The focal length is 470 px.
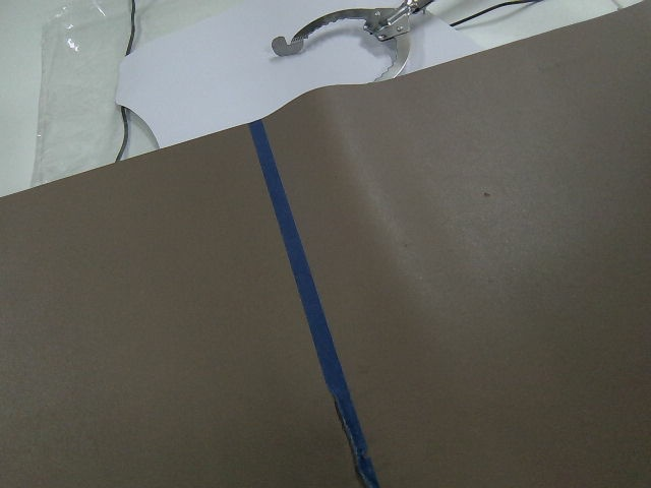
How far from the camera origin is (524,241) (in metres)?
0.270

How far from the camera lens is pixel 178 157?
0.329 m

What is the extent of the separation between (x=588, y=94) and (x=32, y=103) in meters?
0.554

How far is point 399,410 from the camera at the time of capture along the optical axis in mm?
233

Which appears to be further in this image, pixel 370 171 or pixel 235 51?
pixel 235 51

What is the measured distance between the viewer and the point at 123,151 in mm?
479

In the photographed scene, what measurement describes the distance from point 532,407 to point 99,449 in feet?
0.709

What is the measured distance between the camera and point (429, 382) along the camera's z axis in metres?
0.238

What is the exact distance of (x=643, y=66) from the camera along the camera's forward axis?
1.058 ft

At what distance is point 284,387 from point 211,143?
179 mm

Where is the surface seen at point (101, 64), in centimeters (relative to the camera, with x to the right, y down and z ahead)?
(-26.1, -21.2, 54.8)

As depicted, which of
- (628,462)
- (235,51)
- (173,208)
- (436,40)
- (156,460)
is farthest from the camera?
(235,51)

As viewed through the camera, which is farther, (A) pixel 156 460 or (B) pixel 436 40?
(B) pixel 436 40

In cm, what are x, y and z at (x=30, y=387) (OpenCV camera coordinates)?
(-16.3, 7.8, 25.9)

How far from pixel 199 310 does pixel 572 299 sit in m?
0.204

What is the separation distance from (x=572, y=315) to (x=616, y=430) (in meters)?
0.057

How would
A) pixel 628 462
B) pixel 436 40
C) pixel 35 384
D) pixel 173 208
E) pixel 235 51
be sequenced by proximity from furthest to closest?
pixel 235 51
pixel 436 40
pixel 173 208
pixel 35 384
pixel 628 462

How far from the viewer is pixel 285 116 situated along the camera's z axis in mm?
332

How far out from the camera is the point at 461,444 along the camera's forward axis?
222 mm

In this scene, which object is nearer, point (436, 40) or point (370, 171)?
point (370, 171)

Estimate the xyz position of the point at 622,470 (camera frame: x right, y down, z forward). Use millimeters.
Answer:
(132, 100, 210)

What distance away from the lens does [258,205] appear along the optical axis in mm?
302

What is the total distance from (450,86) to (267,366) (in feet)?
0.747
